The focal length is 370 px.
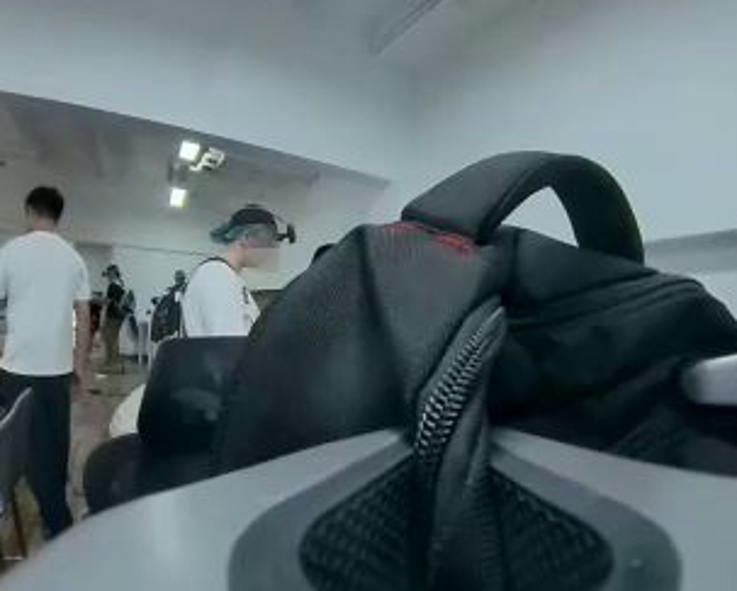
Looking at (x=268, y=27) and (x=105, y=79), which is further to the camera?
(x=268, y=27)

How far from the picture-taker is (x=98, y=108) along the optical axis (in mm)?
1639

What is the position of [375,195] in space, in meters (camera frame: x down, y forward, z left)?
(-0.779, 2.804, -0.047)

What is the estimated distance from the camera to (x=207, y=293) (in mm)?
1301

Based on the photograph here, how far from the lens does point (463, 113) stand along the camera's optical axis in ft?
7.279

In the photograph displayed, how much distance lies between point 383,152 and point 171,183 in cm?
333.8

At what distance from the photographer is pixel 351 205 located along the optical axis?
11.674 feet

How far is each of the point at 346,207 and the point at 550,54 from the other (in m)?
2.402

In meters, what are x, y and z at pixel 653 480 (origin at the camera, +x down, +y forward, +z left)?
(0.047, 0.068, -0.065)

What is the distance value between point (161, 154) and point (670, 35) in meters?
5.404

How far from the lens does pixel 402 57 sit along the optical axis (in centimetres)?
250.3

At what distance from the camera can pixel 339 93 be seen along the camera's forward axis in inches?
94.02

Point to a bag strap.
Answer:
(460, 429)

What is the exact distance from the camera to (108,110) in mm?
1669

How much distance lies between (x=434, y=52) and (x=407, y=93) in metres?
0.402

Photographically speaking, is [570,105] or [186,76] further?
[186,76]

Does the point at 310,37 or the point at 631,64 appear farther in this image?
the point at 310,37

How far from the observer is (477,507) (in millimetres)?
95
